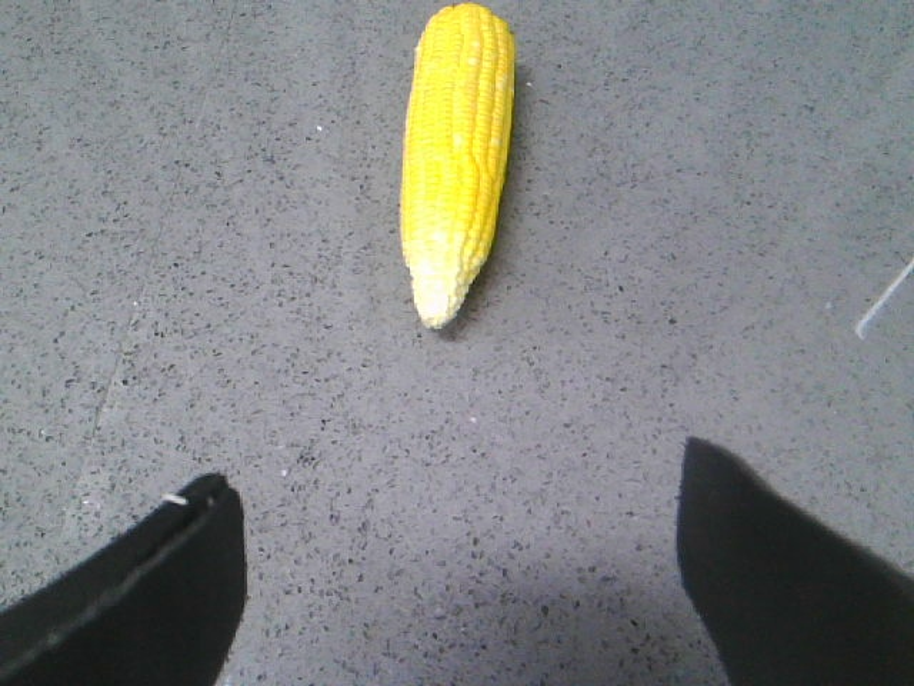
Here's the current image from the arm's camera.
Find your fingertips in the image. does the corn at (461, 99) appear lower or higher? higher
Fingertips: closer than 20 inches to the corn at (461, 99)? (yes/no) yes
